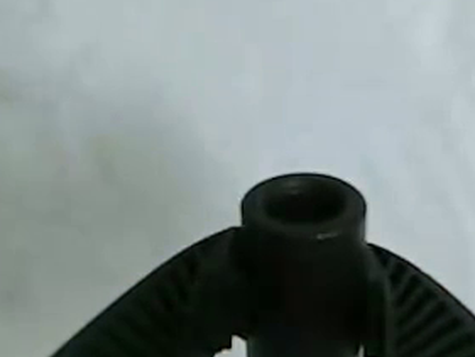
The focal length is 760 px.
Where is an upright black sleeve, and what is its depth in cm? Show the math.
Pixel: (305, 286)
Edges: (254, 301), (384, 295)
Size in the image = sqrt((384 - 254)**2 + (301 - 295)**2) = 130 px
True size ~ 2.1 cm
Distance from the camera = focal length * true size / size in the image = 760 * 2.1 / 130 = 12.3 cm
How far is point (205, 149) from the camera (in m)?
0.183
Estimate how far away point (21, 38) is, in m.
0.185
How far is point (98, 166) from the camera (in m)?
0.183
